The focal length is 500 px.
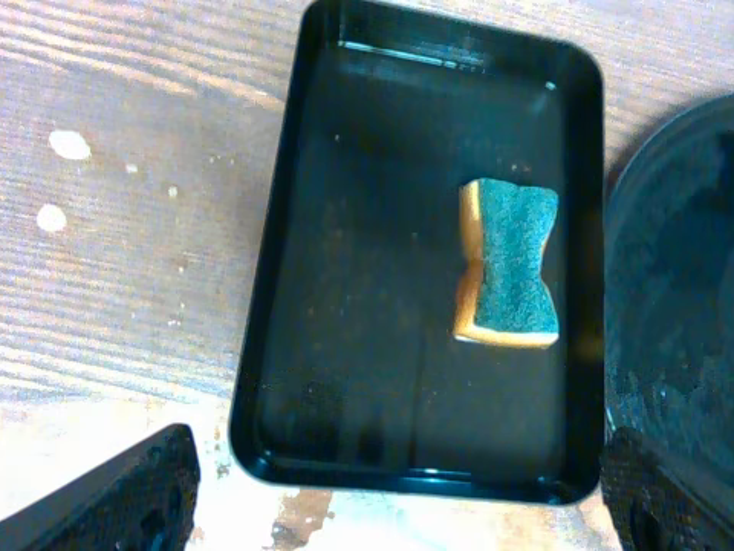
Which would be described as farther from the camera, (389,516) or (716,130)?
(716,130)

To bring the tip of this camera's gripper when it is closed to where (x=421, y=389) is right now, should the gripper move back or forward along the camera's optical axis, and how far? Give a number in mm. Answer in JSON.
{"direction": "forward", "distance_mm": 181}

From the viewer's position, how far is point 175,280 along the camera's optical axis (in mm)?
279

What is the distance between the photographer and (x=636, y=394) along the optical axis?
11.42 inches

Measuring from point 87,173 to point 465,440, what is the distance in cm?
25.8

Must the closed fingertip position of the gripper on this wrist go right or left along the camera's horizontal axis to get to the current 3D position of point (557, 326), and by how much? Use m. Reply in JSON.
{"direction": "right", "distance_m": 0.100}

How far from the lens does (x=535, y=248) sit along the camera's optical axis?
27.7 centimetres

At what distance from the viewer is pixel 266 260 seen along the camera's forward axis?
27.8cm

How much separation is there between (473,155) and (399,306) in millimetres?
111

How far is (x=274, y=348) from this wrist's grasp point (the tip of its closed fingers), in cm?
18.7

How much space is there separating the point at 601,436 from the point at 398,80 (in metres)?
0.24

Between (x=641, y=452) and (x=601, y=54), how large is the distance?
0.36 meters

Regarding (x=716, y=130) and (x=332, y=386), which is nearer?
(x=332, y=386)

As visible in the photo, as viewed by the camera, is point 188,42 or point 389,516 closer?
point 389,516

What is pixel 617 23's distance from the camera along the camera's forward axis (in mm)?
360

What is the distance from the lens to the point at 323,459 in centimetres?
26.2

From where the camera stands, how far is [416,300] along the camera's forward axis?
28.9 cm

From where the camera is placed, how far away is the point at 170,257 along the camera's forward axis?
28.2cm

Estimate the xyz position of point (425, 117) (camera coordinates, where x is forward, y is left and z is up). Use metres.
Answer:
(0.318, -0.038, 0.102)

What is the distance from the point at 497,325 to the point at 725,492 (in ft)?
0.66

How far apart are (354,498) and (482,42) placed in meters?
0.28

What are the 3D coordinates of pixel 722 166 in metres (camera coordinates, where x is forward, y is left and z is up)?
(0.335, -0.254, 0.078)

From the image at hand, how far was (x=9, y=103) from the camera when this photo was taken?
29.4 centimetres

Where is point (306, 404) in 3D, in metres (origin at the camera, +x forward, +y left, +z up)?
(0.268, 0.032, -0.069)

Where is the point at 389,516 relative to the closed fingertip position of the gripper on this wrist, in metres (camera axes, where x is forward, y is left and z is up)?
(0.166, -0.006, -0.093)
